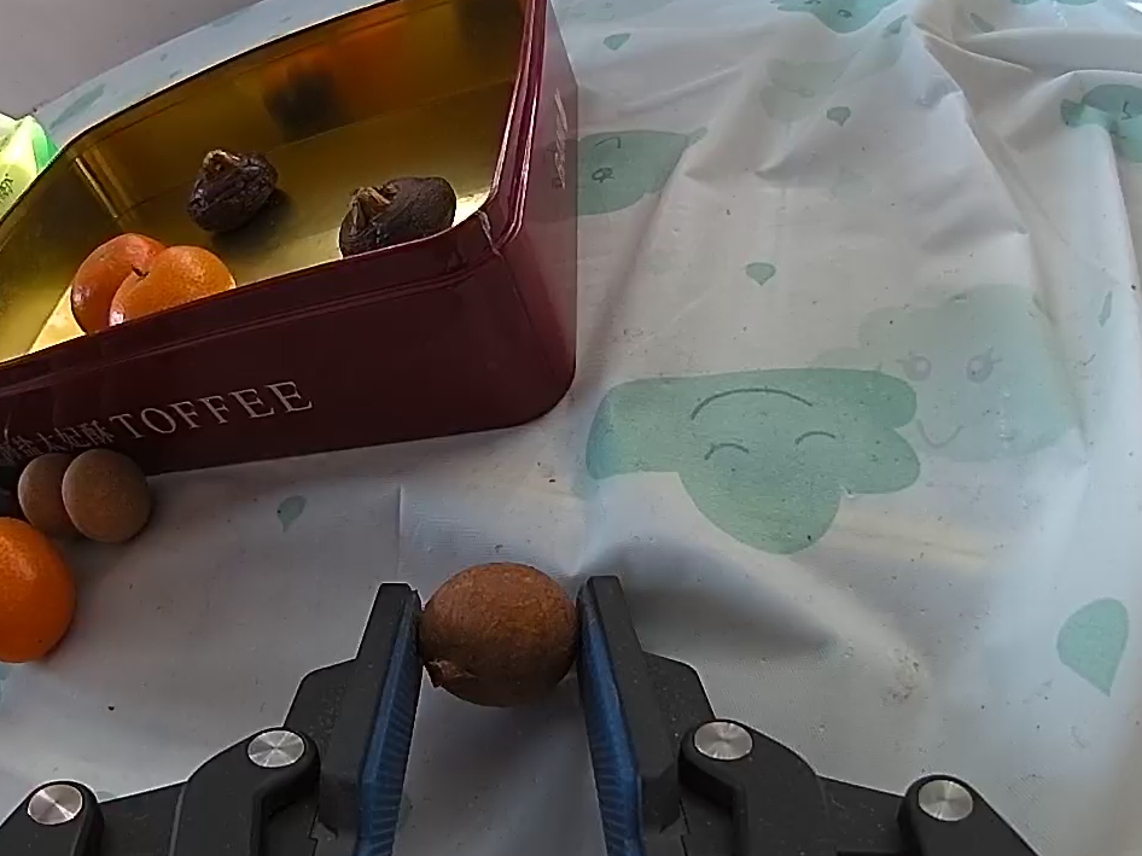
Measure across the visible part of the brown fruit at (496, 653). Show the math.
True size ≈ 2.3 cm
Endpoints: (492, 706), (505, 562)
Apparent size = √((505 − 492)² + (706 − 562)²) = 145 px
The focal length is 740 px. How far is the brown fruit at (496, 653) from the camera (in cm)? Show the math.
Distance from the camera = focal length × true size ÷ apparent size = 740 × 2.3 ÷ 145 = 11.7 cm
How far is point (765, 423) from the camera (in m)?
0.142
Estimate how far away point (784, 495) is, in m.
0.130
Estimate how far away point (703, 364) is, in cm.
15.6
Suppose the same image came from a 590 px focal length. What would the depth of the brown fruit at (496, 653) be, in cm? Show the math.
Distance from the camera = focal length × true size ÷ apparent size = 590 × 2.3 ÷ 145 = 9.4 cm
